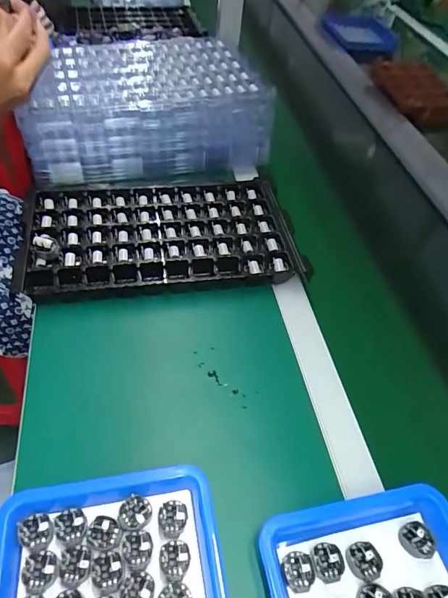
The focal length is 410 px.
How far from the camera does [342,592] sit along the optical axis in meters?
0.308

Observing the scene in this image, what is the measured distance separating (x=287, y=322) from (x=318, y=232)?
3.162 feet

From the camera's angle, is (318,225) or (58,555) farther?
(318,225)

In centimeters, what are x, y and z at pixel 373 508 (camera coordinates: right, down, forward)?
(13.3, 18.7, 35.0)

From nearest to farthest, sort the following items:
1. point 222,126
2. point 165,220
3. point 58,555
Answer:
point 58,555, point 165,220, point 222,126

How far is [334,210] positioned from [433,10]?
0.645 metres

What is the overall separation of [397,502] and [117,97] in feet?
1.966

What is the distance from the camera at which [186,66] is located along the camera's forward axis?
657 millimetres

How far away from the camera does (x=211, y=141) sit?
641 mm

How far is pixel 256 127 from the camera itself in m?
0.662

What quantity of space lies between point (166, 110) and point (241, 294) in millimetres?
278

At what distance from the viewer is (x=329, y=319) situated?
139.3 centimetres

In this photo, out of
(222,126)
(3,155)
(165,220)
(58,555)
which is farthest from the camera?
(3,155)

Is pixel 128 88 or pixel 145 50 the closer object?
pixel 128 88

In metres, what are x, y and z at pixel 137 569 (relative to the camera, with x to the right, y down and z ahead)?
(-0.069, 0.215, 0.308)

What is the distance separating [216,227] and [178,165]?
0.485 ft

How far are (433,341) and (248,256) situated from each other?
901mm

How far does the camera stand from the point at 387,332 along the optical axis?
4.208 ft

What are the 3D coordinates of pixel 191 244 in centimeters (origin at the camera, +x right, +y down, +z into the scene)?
(-4.3, -7.1, 54.0)

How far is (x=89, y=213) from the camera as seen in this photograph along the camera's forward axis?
0.555 meters

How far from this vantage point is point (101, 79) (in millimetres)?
618

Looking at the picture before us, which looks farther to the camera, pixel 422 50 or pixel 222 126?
pixel 422 50

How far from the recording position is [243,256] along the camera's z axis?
53.2 centimetres
